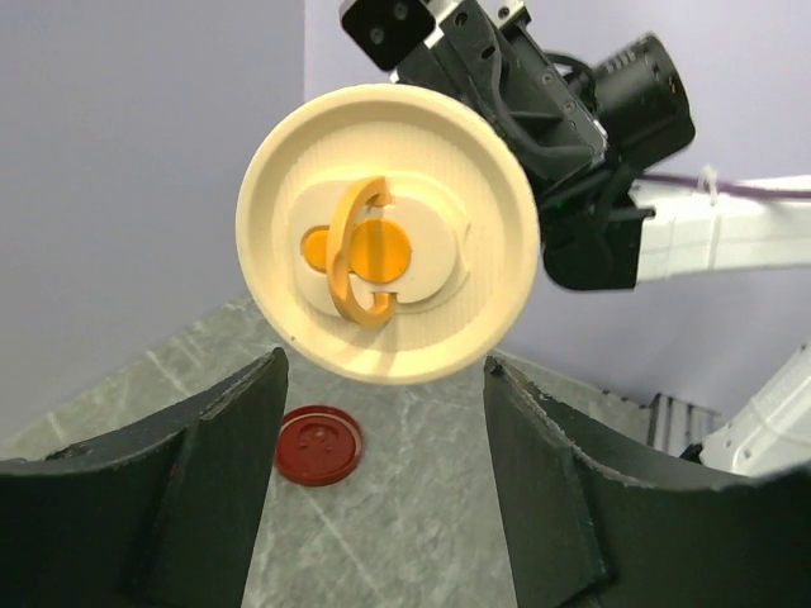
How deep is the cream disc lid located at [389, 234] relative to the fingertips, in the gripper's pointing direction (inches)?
~2.1 inches
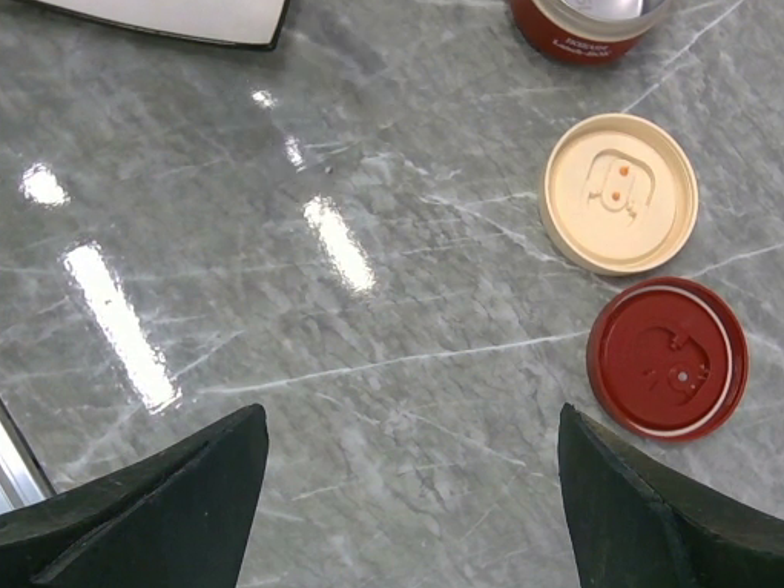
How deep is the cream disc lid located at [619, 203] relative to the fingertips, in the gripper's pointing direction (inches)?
~11.2 inches
